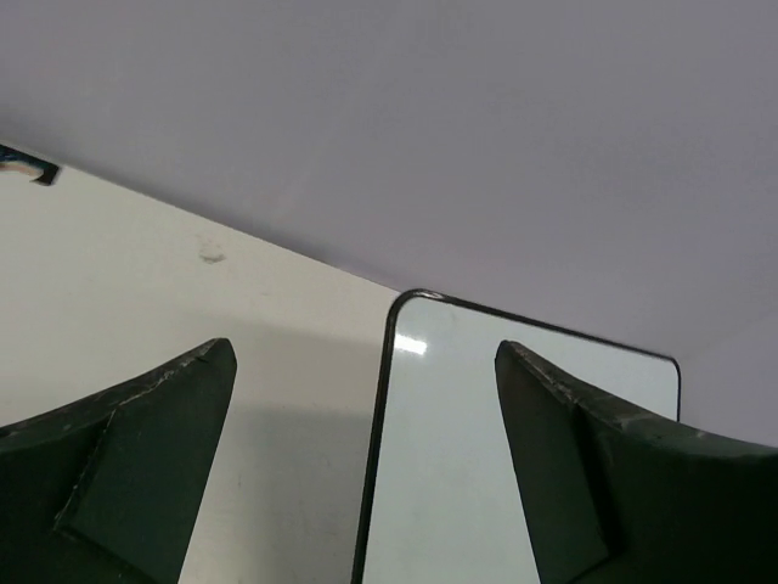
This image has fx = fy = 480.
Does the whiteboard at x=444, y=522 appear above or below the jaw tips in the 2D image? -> Below
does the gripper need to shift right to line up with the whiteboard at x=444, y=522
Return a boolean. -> True
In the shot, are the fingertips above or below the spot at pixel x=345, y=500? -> Above
